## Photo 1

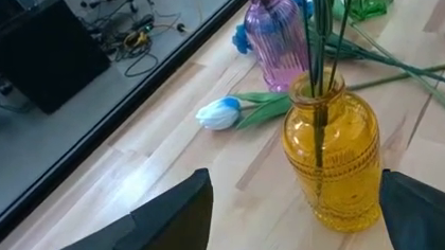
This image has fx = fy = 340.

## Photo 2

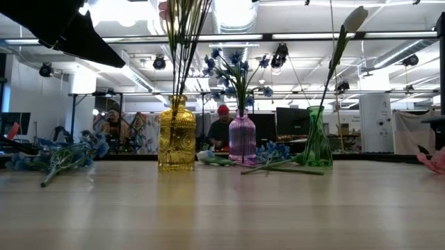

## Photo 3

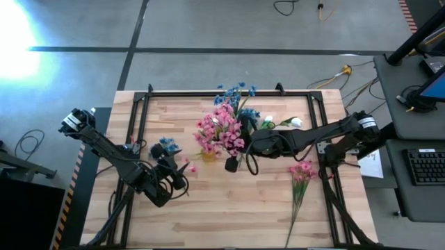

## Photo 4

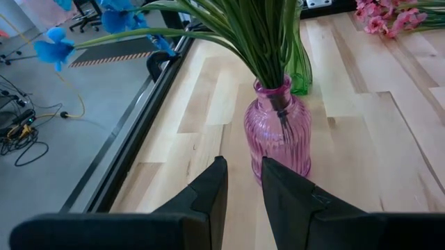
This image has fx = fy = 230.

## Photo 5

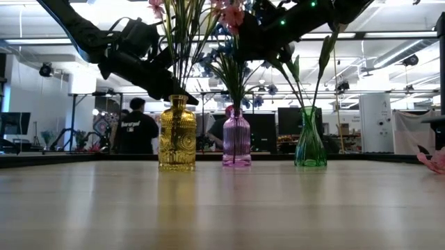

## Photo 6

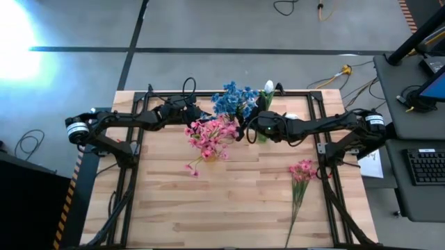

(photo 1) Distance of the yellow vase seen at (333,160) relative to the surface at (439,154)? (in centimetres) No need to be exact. approximately 13 cm
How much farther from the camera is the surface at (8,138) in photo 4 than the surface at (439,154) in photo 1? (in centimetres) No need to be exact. 184 cm
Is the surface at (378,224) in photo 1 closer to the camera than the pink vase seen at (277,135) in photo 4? nope
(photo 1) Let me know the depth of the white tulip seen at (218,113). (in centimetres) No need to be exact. approximately 38 cm
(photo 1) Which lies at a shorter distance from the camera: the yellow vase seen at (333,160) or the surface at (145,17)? the yellow vase seen at (333,160)
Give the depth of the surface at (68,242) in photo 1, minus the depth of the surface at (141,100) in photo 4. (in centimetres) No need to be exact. -167 cm
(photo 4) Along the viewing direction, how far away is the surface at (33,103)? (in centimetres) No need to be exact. approximately 251 cm
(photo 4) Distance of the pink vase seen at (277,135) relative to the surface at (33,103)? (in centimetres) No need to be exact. approximately 322 cm
